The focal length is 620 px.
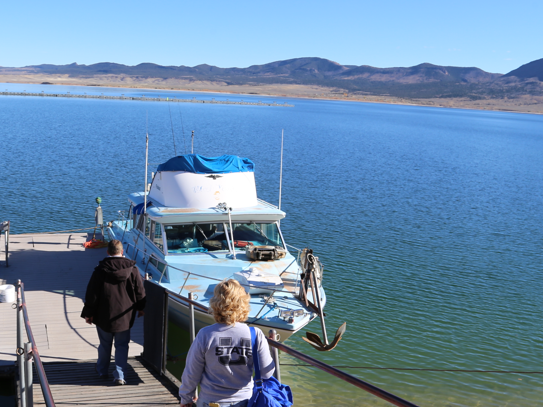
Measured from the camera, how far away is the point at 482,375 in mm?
13671

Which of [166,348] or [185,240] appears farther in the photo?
[185,240]

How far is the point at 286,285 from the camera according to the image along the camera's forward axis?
1285 centimetres

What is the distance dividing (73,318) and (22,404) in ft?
20.4

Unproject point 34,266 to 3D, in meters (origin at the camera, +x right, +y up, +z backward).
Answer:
(-6.55, -1.75, -16.52)

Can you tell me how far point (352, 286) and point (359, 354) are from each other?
14.3 ft

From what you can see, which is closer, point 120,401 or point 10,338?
point 120,401

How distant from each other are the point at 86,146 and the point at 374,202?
2900 cm

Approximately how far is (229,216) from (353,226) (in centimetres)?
1258

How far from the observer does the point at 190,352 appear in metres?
4.70

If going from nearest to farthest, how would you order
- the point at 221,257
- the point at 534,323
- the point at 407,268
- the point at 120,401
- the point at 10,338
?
the point at 120,401 < the point at 10,338 < the point at 221,257 < the point at 534,323 < the point at 407,268

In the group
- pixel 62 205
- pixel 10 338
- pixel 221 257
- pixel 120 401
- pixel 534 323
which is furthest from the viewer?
pixel 62 205

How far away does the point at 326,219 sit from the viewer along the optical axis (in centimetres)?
2714

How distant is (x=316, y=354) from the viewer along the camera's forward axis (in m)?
14.6

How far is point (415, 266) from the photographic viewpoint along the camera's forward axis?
21.0 m

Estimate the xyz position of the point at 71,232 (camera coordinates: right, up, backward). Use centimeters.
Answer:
(-691, -99, -2079)

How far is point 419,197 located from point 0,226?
78.1 ft

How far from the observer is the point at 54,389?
7427mm

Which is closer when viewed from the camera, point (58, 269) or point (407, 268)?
point (58, 269)

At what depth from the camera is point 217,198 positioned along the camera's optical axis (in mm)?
14822

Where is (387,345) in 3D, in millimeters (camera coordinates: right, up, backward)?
(2615, -3259, -14685)

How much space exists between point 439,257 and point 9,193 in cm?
1968

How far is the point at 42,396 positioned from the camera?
7.25 meters
